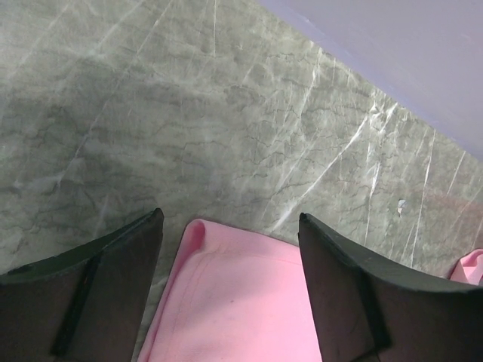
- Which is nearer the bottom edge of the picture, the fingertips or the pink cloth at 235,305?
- The pink cloth at 235,305.
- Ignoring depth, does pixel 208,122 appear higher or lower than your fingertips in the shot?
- Higher.
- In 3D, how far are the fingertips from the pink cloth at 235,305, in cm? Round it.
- 7 cm.
